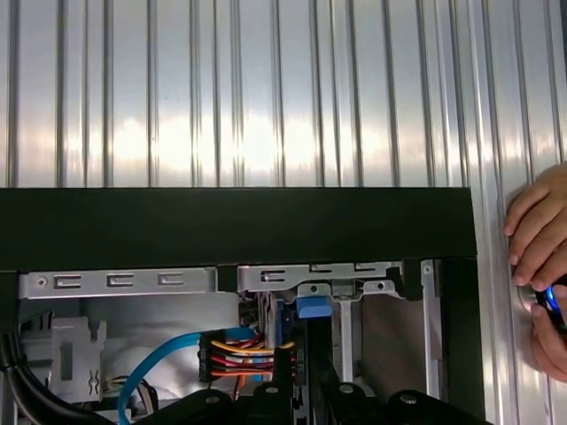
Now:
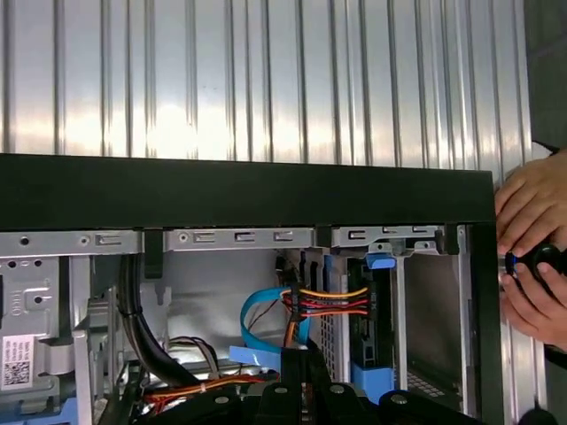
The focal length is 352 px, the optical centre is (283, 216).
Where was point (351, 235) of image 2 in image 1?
[265, 277]
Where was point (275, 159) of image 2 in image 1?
[246, 174]
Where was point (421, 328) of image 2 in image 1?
[401, 381]
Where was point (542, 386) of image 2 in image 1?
out of view
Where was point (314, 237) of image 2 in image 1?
[215, 280]
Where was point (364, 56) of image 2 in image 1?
[353, 52]
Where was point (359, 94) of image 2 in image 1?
[346, 95]
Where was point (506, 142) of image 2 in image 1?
[537, 143]
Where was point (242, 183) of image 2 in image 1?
[113, 215]
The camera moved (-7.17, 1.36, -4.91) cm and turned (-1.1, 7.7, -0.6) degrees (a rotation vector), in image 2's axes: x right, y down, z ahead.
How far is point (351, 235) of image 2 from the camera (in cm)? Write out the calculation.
Same point in image 1: (265, 277)
Lens distortion: small
With the camera's turn undone = (265, 277) rotated by (1.1, -7.7, 0.6) degrees = (216, 271)
Parallax in x = 216 − 351 = -135 px
Pixels from centre = 216 − 283 = -67 px
Depth = (focal length × move right − pixels from centre × move ahead) ÷ parallax = (352 × (-7.17) − (-67) × (-4.91)) ÷ (-135) = (-2523.84 − 328.97) ÷ (-135) = -2852.81 ÷ (-135) = 21.1 cm
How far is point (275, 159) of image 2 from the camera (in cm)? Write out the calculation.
Same point in image 1: (246, 174)
Lens distortion: small
With the camera's turn undone = (246, 174) rotated by (1.1, -7.7, 0.6) degrees = (198, 165)
Parallax in x = 198 − 275 = -77 px
Pixels from centre = 198 − 283 = -85 px
Depth = (focal length × move right − pixels from centre × move ahead) ÷ parallax = (352 × (-7.17) − (-85) × (-4.91)) ÷ (-77) = (-2523.84 − 417.35) ÷ (-77) = -2941.19 ÷ (-77) = 38.2 cm
